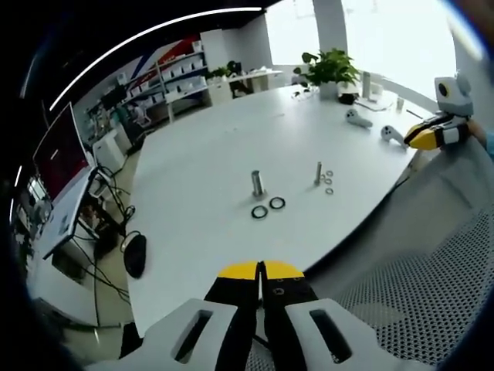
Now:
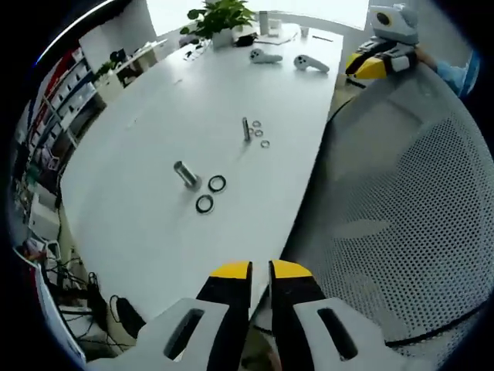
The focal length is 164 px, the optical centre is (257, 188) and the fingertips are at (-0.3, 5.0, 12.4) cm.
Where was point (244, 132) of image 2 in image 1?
[316, 173]
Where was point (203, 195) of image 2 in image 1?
[261, 206]
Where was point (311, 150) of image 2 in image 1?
[364, 210]
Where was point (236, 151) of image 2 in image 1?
[303, 187]
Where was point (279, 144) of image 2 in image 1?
[340, 196]
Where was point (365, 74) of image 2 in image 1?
[417, 144]
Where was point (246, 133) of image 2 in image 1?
[317, 175]
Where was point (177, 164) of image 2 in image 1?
[255, 172]
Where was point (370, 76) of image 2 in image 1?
[422, 147]
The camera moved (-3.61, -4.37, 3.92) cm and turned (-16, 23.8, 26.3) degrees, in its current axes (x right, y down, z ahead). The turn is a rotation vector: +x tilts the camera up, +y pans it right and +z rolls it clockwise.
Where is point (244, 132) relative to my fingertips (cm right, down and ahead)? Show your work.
Match in image 1: (316, 173)
Lens distortion: too large to triangulate
Depth by eye ~ 32.0 cm
Right of the camera ~ -2.7 cm
Down from the camera ~ -11.4 cm
From the fingertips = (right, down, depth) - fingertips = (-2.7, -11.4, 32.0) - (-0.3, 5.0, 12.4) = (-2.4, -16.4, 19.6) cm
Would closing now pinch that exact spot? no
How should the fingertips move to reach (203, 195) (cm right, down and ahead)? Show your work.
Match in image 1: (261, 206)
Lens distortion: small
Corrected for the turn = (261, 206) rotated by (16, -23.8, -26.3) degrees = (189, 173)
Disparity in y = 173 - 195 = -22 px
Pixels from centre = 173 - 188 = -15 px
Depth = (focal length * move down - pixels from centre * move ahead) / disparity = (164 * (-4.37) - (-15) * 3.92) / (-22) = (-716.68 - (-58.8)) / (-22) = -657.88 / (-22) = 29.9 cm
Right of the camera ~ -10.2 cm
Down from the camera ~ 1.4 cm
From the fingertips = (right, down, depth) - fingertips = (-10.2, 1.4, 29.9) - (-0.3, 5.0, 12.4) = (-9.9, -3.6, 17.5) cm
Would closing now pinch that exact spot? no
